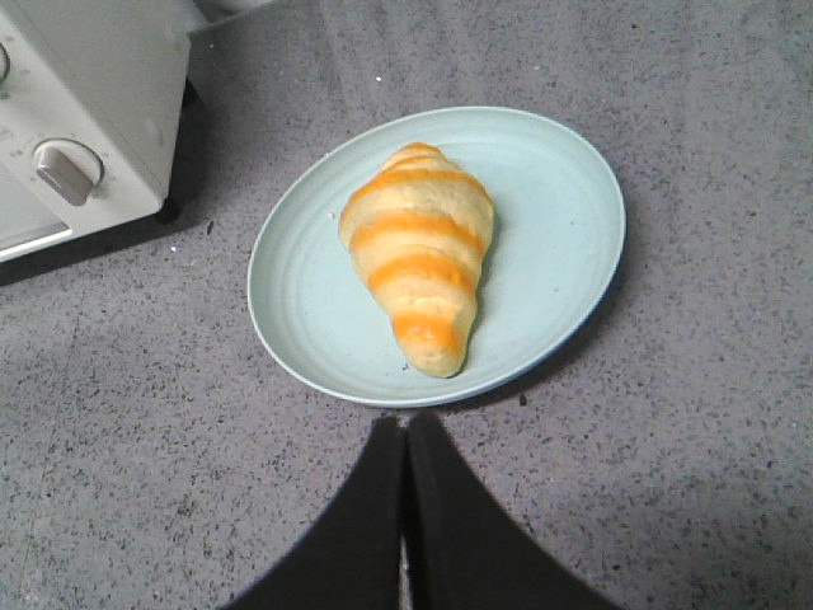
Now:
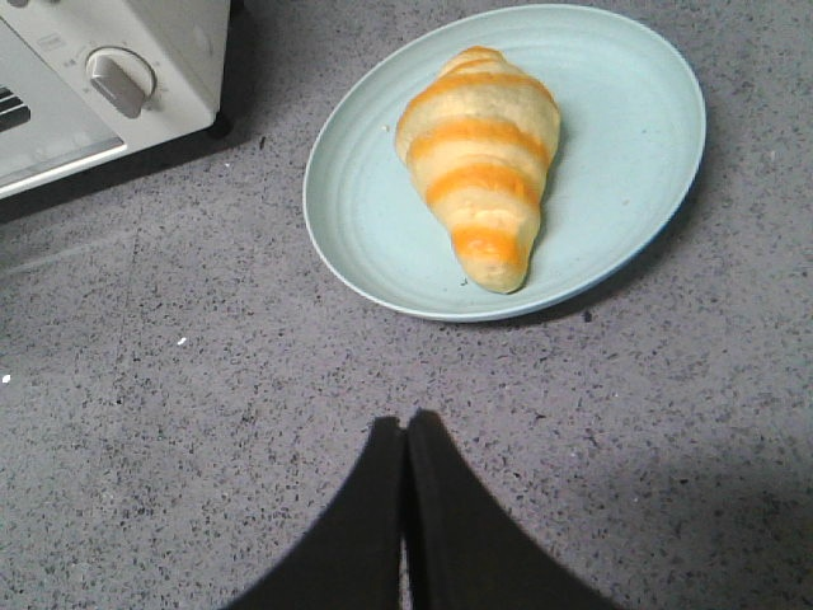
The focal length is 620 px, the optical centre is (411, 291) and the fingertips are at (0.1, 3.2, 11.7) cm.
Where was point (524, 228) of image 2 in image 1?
[460, 314]
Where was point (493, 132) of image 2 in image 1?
[430, 224]
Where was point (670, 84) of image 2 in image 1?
[593, 181]
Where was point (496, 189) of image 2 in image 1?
[433, 278]
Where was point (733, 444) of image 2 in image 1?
[662, 528]
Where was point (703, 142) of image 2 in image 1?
[623, 235]
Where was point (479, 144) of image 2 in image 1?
[417, 235]
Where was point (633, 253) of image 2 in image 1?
[564, 338]
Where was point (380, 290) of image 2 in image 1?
[322, 375]
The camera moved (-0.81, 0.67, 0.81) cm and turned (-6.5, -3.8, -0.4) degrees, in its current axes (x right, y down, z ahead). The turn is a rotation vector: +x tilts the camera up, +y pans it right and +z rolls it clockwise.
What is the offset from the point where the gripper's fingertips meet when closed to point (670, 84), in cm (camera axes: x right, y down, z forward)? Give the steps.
In image 1: (593, 181)
Lens distortion: small, but the point shifts too little to triangulate reliably
Depth by eye ~ 30.2 cm
Right of the camera = (x - centre x) * depth / focal length = (670 - 411) * 30.2 / 620 = 12.6 cm
Down from the camera = (y - centre y) * depth / focal length = (84 - 291) * 30.2 / 620 = -10.1 cm
Offset = (right, down, depth) - fingertips = (12.6, -10.1, 30.2) - (0.1, 3.2, 11.7) = (12.5, -13.3, 18.5) cm
Between the fingers? no
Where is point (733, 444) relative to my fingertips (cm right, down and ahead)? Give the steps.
In image 1: (662, 528)
Lens distortion: small
With the camera's turn undone = (662, 528) rotated by (6.5, 3.8, 0.4) degrees = (700, 458)
Parallax in x = 700 - 733 = -33 px
Pixels from centre = 700 - 411 = 289 px
Depth = (focal length * move right - pixels from centre * move ahead) / parallax = (620 * (-0.81) - 289 * 0.81) / (-33) = (-502.2 - 234.09) / (-33) = -736.29 / (-33) = 22.3 cm
Right of the camera = (x - centre x) * depth / focal length = (733 - 411) * 22.3 / 620 = 11.6 cm
Down from the camera = (y - centre y) * depth / focal length = (444 - 291) * 22.3 / 620 = 5.5 cm
Offset = (right, down, depth) - fingertips = (11.6, 5.5, 22.3) - (0.1, 3.2, 11.7) = (11.5, 2.3, 10.6) cm
Between the fingers? no
